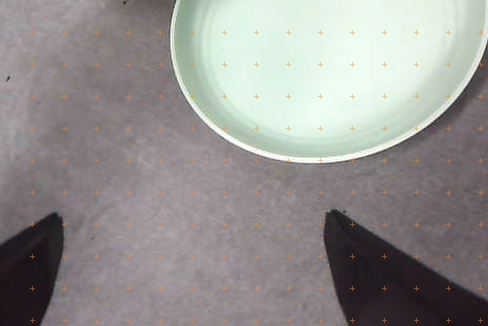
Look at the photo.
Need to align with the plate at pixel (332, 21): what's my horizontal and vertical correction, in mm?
right by 95, then up by 13

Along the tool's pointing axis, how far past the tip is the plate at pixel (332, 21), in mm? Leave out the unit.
223

